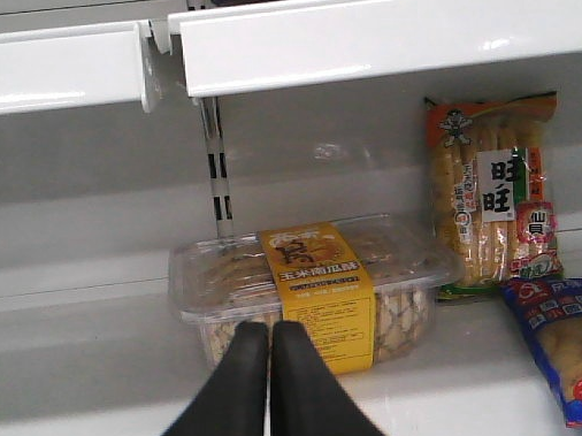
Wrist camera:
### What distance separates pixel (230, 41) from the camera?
About 21.5 cm from the camera.

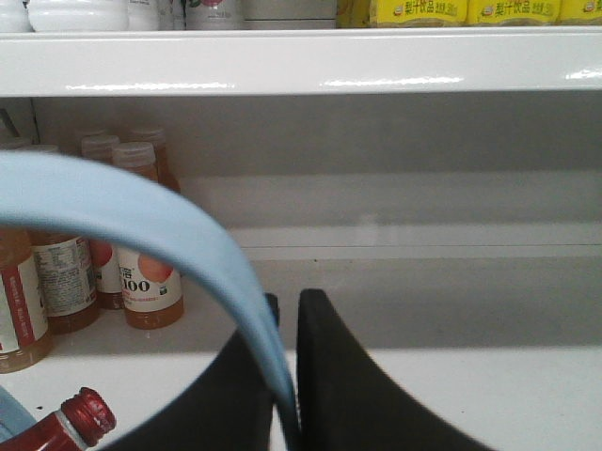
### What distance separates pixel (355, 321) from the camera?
About 51.5 cm from the camera.

